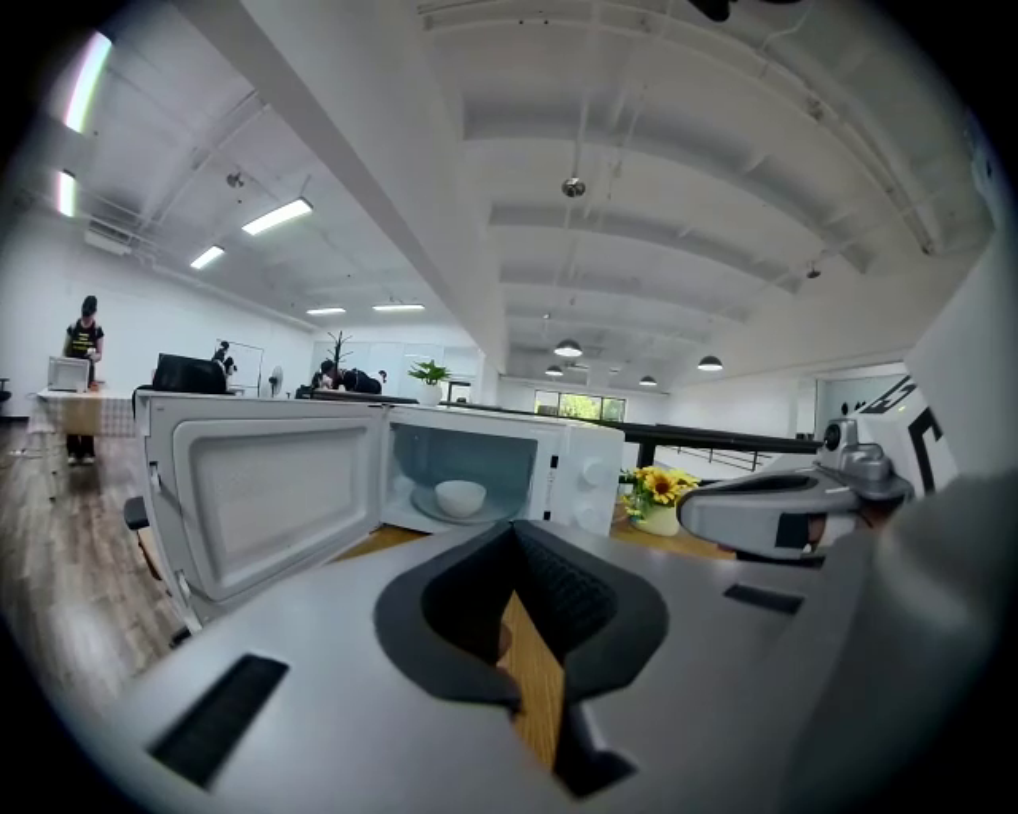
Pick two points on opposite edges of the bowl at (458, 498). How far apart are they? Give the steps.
True size ≈ 9.3 cm
Opposite edges: (436, 500), (484, 500)
Apparent size = 484 - 436 = 48 px
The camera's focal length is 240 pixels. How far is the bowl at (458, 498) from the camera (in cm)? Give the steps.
Depth = focal length · true size / apparent size = 240 · 9.3 / 48 = 46.5 cm
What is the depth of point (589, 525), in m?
0.372
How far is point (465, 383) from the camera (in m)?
5.315
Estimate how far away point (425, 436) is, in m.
0.653
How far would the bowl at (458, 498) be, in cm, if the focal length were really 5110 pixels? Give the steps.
Depth = focal length · true size / apparent size = 5110 · 9.3 / 48 = 990.1 cm
